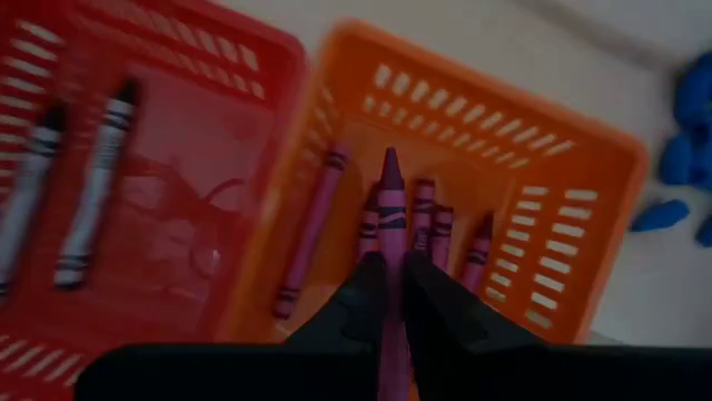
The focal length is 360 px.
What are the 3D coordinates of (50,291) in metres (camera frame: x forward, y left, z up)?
(0.149, 0.129, -0.037)

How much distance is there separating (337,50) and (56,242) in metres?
0.141

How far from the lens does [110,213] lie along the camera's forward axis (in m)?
0.151

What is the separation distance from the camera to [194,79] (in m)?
0.151

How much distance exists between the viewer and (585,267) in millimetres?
122

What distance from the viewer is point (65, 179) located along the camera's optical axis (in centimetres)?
14.8

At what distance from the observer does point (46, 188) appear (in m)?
0.146

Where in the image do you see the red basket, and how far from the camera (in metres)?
(250, 67), 0.125 metres

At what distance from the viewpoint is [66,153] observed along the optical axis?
0.483 ft

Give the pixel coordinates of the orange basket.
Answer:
[579, 177]

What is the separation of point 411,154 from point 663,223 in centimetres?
12.4

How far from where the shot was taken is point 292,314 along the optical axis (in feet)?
0.524

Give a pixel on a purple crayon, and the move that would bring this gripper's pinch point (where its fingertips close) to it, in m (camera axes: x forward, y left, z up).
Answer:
[391, 217], offset (-0.009, 0.002, 0.014)

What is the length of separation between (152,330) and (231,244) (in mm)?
50

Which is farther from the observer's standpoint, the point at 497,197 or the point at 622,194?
the point at 497,197

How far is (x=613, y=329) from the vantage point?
6.90 inches

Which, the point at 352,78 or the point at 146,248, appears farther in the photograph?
the point at 146,248

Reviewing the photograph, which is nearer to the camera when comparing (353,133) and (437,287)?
(437,287)

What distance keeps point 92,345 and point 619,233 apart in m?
0.207

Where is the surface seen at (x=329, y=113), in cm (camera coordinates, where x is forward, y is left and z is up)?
(14.2, 1.2, 3.5)
